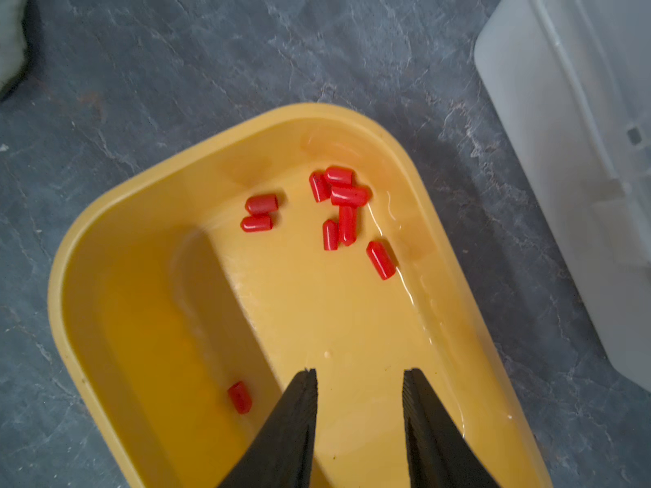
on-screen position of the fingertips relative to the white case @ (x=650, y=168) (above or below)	Below.
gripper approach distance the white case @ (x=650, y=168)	5.3 centimetres.
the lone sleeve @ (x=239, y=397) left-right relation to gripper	Left.
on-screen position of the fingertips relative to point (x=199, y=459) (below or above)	Above.
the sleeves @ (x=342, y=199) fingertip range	10.5 centimetres.
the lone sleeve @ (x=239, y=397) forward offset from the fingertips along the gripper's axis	4.9 centimetres.
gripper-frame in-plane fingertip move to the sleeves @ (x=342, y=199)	Left: 1.2 centimetres and up: 3.1 centimetres.
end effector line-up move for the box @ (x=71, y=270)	Left: 11.7 centimetres and up: 2.7 centimetres.
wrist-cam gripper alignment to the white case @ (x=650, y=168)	Right: 12.2 centimetres and up: 6.0 centimetres.
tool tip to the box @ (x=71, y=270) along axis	2.9 centimetres.
